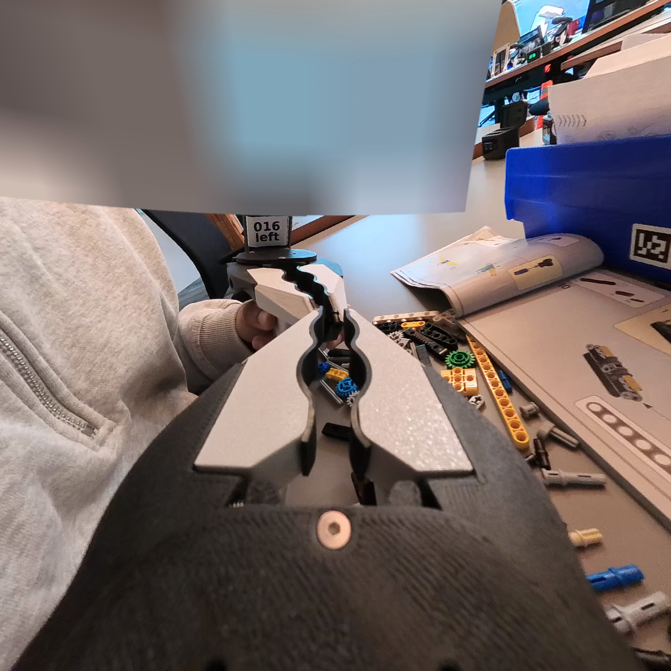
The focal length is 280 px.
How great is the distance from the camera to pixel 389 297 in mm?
350

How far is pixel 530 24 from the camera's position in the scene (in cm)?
403.5

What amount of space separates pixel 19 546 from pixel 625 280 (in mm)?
411

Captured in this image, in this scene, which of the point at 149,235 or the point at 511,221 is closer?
the point at 149,235

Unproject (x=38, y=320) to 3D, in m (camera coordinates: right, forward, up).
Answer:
(-0.179, 0.170, 0.009)

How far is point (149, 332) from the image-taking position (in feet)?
0.80

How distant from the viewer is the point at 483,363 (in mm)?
205

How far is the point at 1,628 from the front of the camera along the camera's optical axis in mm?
120

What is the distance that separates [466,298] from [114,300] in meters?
0.28

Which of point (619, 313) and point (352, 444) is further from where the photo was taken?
point (619, 313)

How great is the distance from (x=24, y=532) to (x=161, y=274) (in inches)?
8.62

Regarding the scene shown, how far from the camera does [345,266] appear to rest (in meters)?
0.49

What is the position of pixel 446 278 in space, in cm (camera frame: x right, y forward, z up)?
(11.5, 29.2, 6.0)

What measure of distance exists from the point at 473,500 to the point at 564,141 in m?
0.30

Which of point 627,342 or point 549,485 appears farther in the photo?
point 627,342

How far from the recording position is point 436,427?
2.87 inches

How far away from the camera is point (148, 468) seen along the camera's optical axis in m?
0.06
